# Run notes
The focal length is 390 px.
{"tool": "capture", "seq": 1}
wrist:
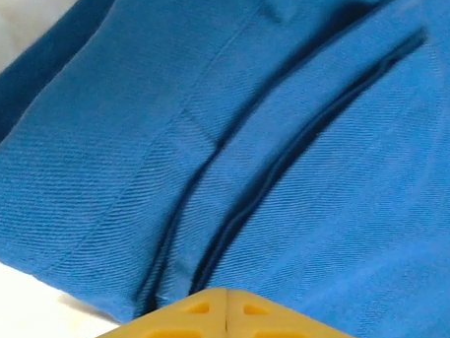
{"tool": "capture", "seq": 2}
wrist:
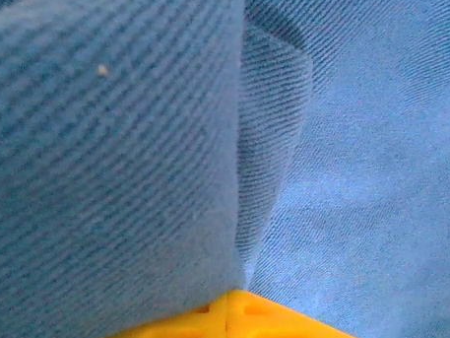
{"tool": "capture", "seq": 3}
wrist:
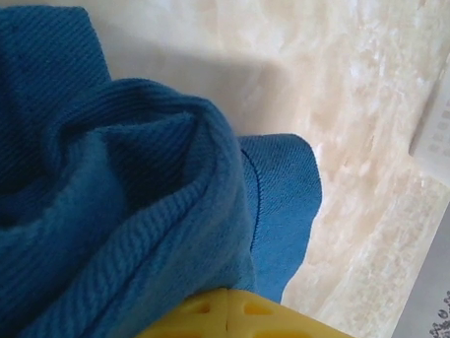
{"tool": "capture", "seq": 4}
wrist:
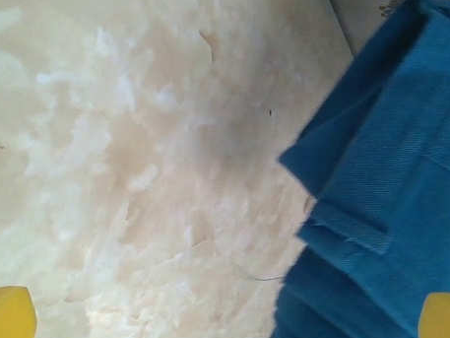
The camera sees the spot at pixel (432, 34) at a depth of 23.4cm.
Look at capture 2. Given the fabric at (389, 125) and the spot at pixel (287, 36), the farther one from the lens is the fabric at (389, 125).
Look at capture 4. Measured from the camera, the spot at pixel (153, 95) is 24.6cm away.
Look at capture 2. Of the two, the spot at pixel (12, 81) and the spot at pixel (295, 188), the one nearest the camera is the spot at pixel (12, 81).
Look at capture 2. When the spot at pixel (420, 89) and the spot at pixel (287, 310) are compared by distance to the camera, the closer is the spot at pixel (287, 310).
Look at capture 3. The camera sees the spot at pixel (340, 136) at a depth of 25.6cm.
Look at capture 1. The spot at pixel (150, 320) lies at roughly 7.5cm from the camera.
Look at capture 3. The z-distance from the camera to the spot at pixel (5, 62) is 9.5cm.
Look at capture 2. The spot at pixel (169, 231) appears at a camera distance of 6.1cm.
